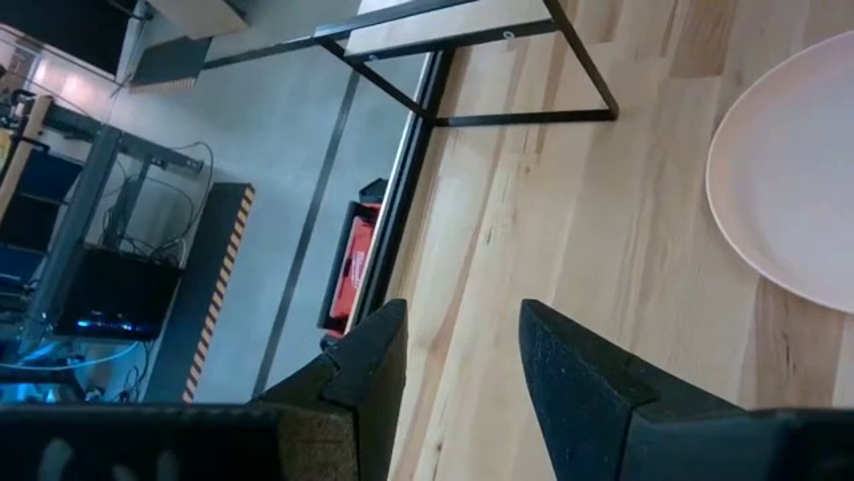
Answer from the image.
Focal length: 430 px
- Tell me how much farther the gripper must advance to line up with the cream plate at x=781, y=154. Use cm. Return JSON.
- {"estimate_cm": 20.5}
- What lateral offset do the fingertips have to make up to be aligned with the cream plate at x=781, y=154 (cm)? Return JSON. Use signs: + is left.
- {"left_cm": -23.3}
